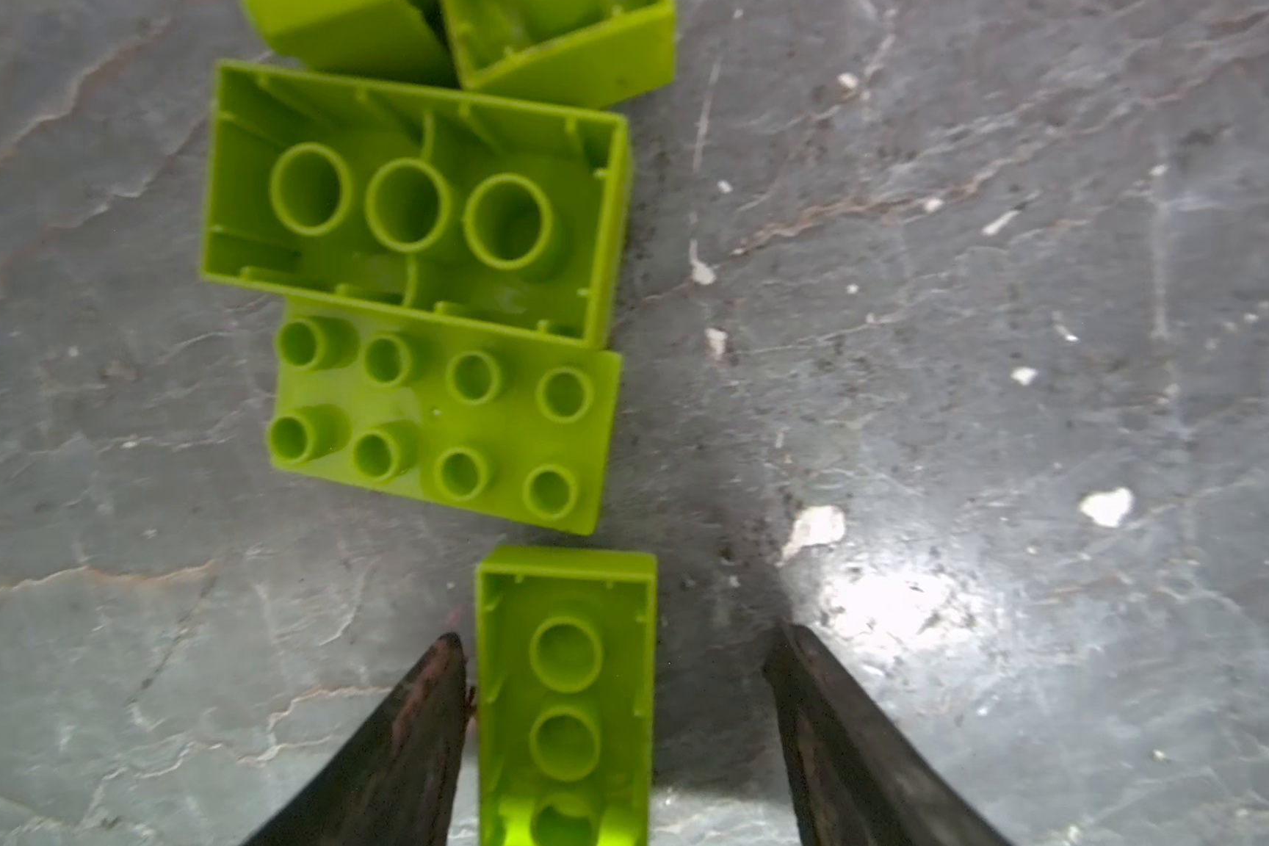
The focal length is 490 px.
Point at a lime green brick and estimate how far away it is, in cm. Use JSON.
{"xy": [552, 34], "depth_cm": 7.6}
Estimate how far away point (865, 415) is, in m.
0.092
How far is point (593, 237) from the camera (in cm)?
8.1
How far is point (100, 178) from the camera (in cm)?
10.4
